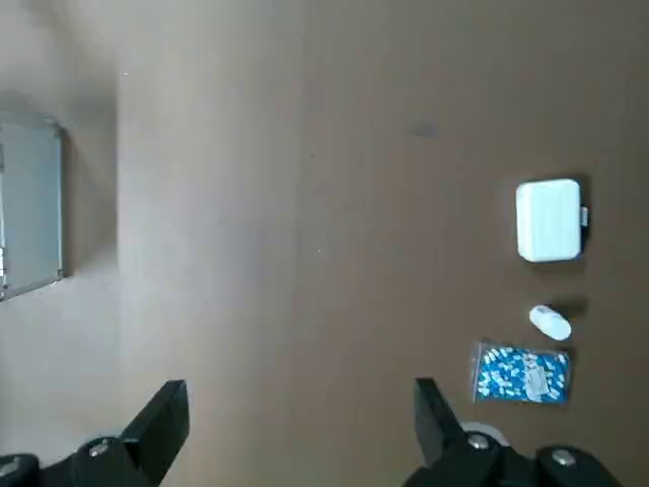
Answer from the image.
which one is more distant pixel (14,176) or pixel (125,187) Pixel (125,187).
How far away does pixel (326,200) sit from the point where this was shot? 57.4 centimetres.
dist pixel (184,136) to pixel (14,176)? 22.2 centimetres.
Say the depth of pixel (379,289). 58.8 centimetres.
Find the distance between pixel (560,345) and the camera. 57.9 centimetres.
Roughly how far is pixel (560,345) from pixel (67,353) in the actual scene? 78.4 centimetres.
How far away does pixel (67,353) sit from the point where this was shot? 65.0 centimetres.
